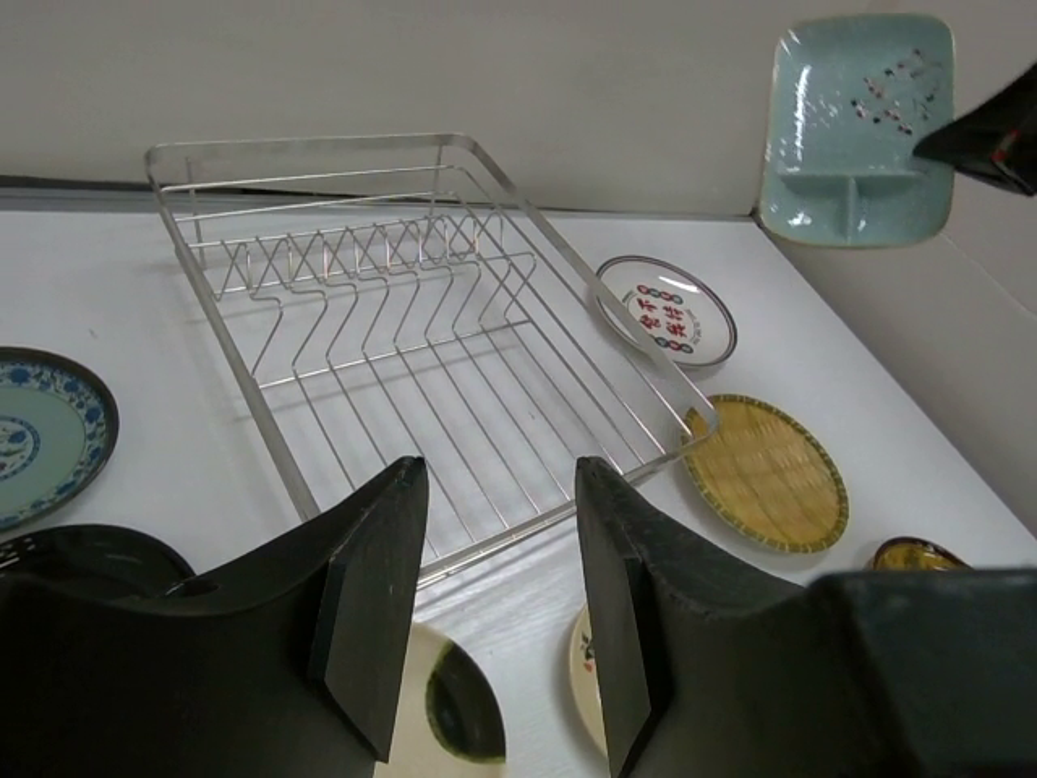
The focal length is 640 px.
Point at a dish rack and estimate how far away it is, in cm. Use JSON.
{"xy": [397, 308], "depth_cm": 61.4}
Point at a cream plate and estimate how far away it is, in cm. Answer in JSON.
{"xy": [674, 307], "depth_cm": 75.6}
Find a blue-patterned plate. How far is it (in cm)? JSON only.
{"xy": [59, 417], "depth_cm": 43.4}
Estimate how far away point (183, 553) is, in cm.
40.7
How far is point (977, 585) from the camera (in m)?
0.03
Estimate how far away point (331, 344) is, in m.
0.56
